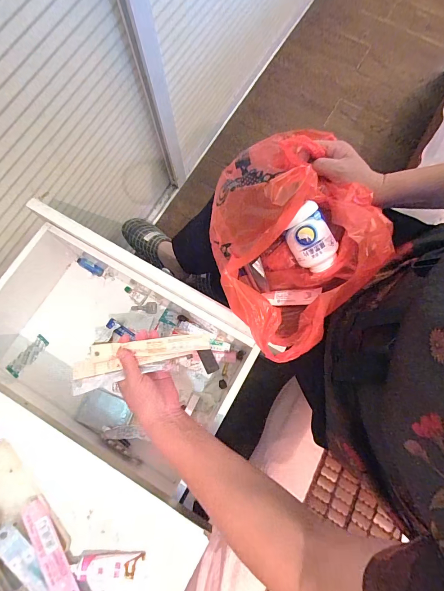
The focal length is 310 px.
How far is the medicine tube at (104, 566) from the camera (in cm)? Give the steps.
Edge pixels: (73, 563), (143, 560)
Physical span ≈ 8.7 cm
Span in pixels = √((143 − 73)² + (563 − 560)²) = 70 px
Depth = focal length × physical span ÷ span in pixels = 310 × 8.7 ÷ 70 = 38.5 cm
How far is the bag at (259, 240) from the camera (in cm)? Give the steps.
Edge pixels: (237, 157), (336, 309)
Physical span ≈ 25.3 cm
Span in pixels = √((336 − 237)² + (309 − 157)²) = 181 px
Depth = focal length × physical span ÷ span in pixels = 310 × 25.3 ÷ 181 = 43.3 cm
